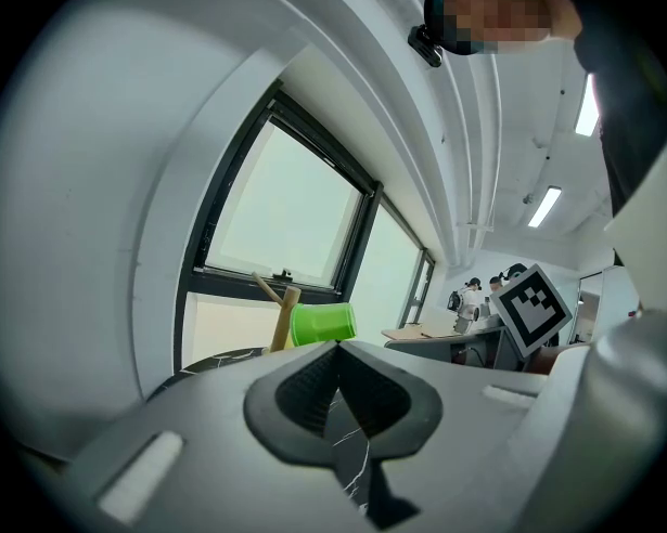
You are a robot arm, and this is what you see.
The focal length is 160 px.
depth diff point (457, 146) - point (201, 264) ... 0.187 m
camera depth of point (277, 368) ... 0.070 m
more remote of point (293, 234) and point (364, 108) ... Point (293, 234)
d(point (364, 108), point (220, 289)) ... 0.985 m
